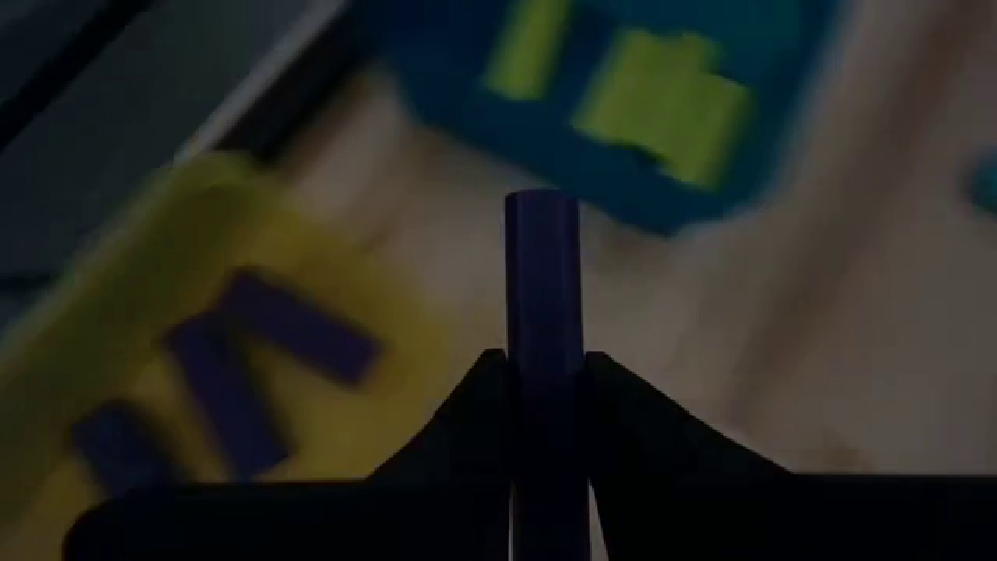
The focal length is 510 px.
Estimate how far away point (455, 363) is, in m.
0.233
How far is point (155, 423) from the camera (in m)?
0.221
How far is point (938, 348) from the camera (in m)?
0.245
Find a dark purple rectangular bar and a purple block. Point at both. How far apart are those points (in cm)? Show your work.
Dark purple rectangular bar: pixel (130, 465), depth: about 20.8 cm
Purple block: pixel (212, 366), depth: about 21.7 cm
Difference in the image plane: about 5.0 cm
Depth difference = 21.7 - 20.8 = 0.9 cm
Distance = sqrt(difference in the image plane^2 + depth difference^2) = sqrt(5.0^2 + 0.9^2) = 5.1 cm
